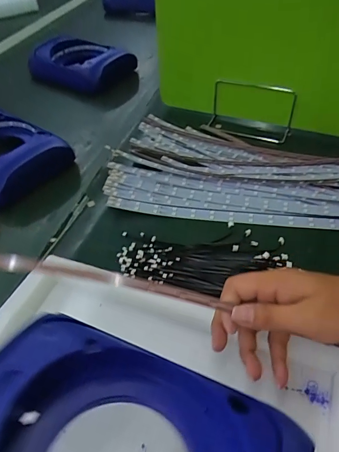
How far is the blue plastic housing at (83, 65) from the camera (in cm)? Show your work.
Endpoints: (34, 49), (132, 73)
Physical size ~ 25.6 cm
Size in the image = sqrt((132 - 34)**2 + (73 - 49)**2) = 101 px
Focal length ~ 350 px
Distance from the camera = focal length * physical size / size in the image = 350 * 25.6 / 101 = 88.7 cm
